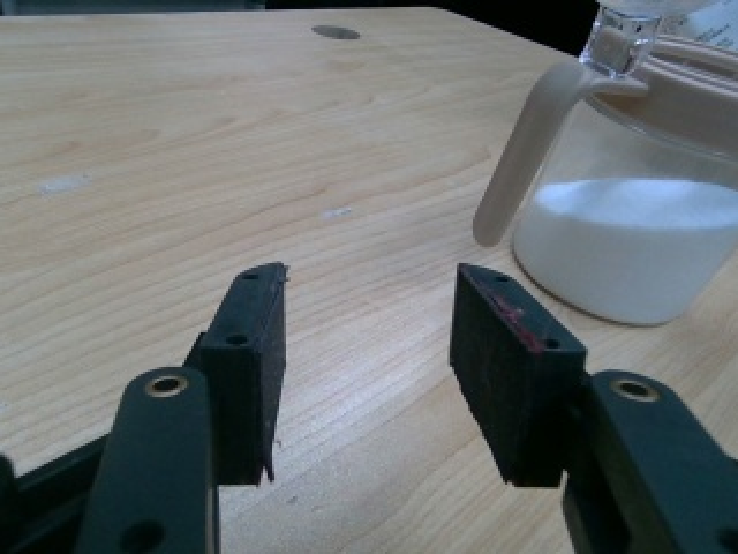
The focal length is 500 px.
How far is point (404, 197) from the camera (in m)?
0.262
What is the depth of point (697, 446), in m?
0.057
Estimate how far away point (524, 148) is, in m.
0.173
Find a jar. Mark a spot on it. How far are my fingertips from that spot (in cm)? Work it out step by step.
Where the fingertips would meet: pixel (365, 310), depth ≈ 11.4 cm
Jar: pixel (642, 231), depth ≈ 18.1 cm
Ahead = object depth - fingertip depth = 18.1 - 11.4 = 6.7 cm
Right of the fingertips ≈ 10.7 cm
Down from the fingertips ≈ -2.4 cm
Total distance = √(ahead² + right² + down²) = √(6.7² + 10.7² + (-2.4)²) = 12.9 cm
